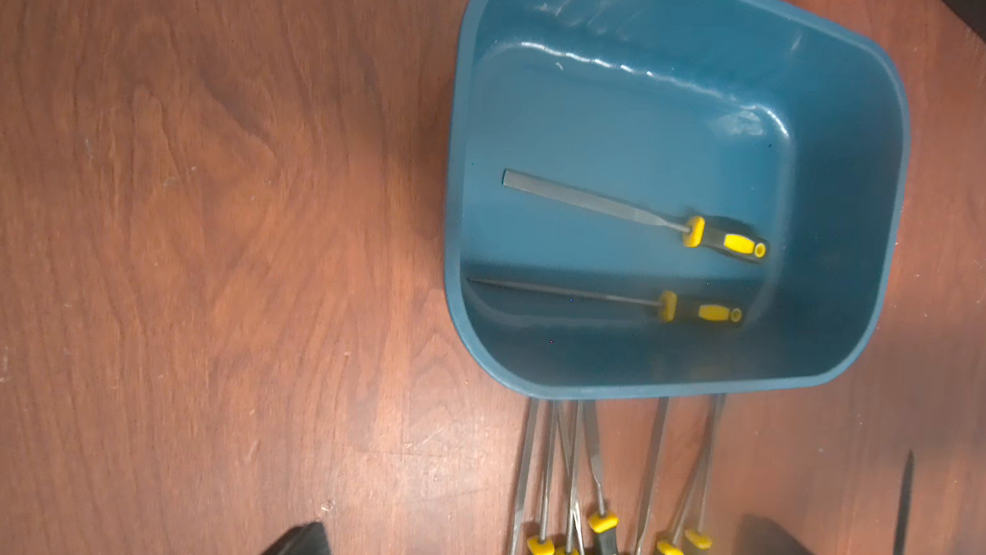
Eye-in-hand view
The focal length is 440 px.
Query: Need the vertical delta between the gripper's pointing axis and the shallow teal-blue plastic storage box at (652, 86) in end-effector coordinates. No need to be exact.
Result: Up 67 mm
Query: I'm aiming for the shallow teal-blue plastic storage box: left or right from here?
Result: Right
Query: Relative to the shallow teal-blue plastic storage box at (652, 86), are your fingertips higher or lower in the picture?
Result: Lower
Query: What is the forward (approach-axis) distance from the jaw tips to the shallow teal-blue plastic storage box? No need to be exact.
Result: About 208 mm
